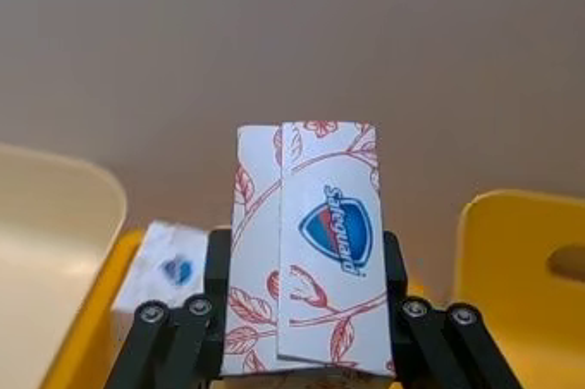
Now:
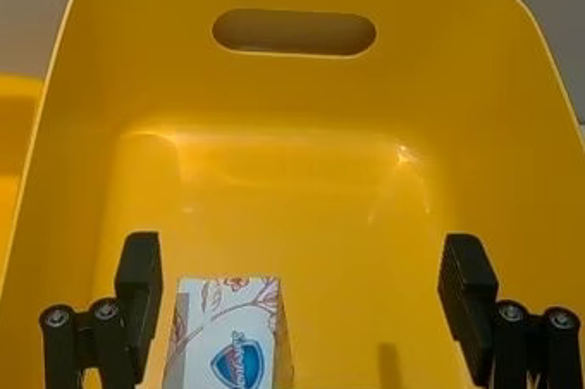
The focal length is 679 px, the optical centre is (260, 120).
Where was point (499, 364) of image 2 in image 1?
on the gripper
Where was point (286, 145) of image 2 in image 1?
out of view
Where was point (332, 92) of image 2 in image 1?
out of view
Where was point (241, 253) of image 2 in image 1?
out of view
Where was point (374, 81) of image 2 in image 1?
out of view
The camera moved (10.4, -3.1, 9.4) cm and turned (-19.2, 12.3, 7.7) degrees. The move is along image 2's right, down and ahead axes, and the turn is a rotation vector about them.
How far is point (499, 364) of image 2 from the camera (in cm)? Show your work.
Match in image 1: it moves with the camera, so can't triangulate
Depth by eye ≈ 13.5 cm
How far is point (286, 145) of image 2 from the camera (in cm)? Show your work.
Match in image 1: out of view, so can't triangulate
Depth by eye ≈ 38.4 cm
